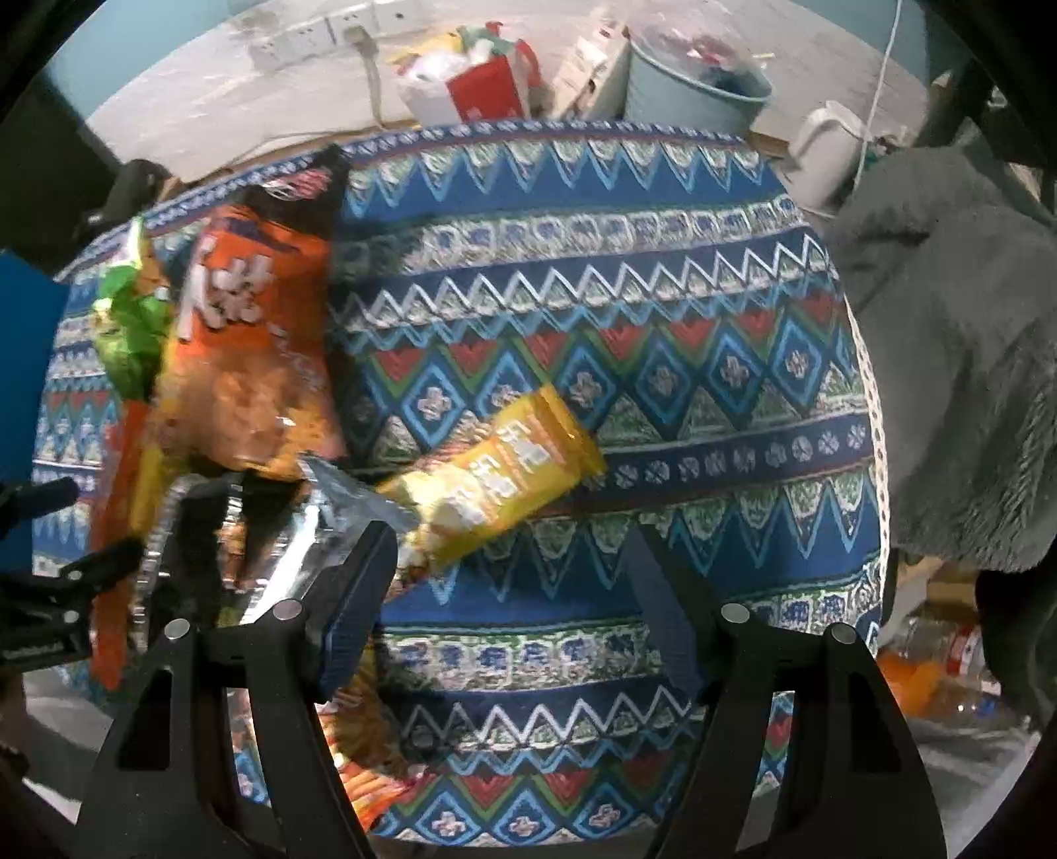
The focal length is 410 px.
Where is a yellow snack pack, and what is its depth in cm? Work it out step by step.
Position in the image: (534, 454)
Edges: (461, 449), (508, 528)
Size in the image = √((508 - 461)² + (528 - 449)²) = 92 px
True size ≈ 3.4 cm
Distance from the camera = focal length · true size / size in the image = 410 · 3.4 / 92 = 15.2 cm
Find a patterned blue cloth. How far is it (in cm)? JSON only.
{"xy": [644, 269], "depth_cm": 19.1}
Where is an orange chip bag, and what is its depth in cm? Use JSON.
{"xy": [244, 389], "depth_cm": 13.2}
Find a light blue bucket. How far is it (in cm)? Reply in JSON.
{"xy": [662, 96], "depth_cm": 42.1}
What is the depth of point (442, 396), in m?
0.190
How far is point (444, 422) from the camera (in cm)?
18.7
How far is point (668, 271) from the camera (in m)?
0.188
